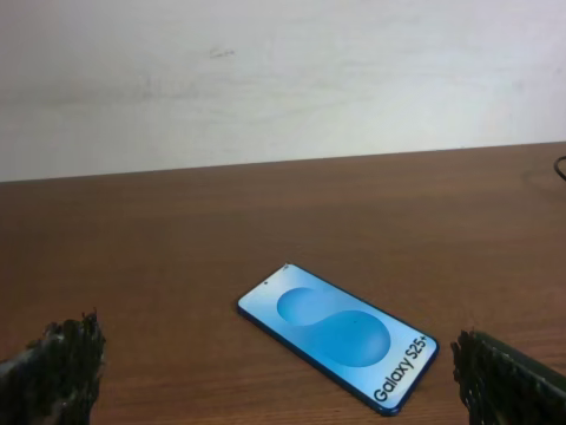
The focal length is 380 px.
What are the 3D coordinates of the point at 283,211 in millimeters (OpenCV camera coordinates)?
(1, -1, 492)

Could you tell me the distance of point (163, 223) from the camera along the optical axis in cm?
48.5

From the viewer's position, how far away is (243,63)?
55.1cm

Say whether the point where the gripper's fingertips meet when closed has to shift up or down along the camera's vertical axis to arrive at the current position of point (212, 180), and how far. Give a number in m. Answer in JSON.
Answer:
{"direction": "up", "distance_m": 0.083}

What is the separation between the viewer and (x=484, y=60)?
0.56m

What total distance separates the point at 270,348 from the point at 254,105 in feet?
1.28

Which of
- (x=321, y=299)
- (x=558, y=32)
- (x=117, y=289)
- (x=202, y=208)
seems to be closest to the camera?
(x=321, y=299)

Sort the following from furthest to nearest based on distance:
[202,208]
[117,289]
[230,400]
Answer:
1. [202,208]
2. [117,289]
3. [230,400]

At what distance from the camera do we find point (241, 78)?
0.56 m

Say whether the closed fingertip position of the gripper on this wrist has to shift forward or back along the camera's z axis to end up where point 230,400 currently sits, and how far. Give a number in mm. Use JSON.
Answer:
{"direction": "forward", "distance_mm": 174}

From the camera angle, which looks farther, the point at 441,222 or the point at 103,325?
the point at 441,222

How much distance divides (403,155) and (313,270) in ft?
1.07

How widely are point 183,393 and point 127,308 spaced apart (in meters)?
0.12

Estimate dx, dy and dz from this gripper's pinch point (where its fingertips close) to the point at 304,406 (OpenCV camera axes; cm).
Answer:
(1.5, 10.0, 16.7)

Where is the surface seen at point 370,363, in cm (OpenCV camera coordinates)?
(6.5, 11.1, 28.0)

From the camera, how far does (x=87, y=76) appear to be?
1.810ft

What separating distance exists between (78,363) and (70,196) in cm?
55.6

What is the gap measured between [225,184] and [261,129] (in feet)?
0.35

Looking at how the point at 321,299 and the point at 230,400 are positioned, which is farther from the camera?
the point at 321,299

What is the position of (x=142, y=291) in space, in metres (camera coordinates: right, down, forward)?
(-0.139, 0.077, 0.377)

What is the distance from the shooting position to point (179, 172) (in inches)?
24.27

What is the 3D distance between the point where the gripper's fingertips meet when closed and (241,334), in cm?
23.9

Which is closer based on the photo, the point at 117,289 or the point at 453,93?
the point at 117,289

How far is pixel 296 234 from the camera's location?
0.45 metres

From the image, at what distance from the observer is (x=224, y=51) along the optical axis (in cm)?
54.3

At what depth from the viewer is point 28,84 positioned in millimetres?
554

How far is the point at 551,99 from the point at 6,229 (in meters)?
0.81
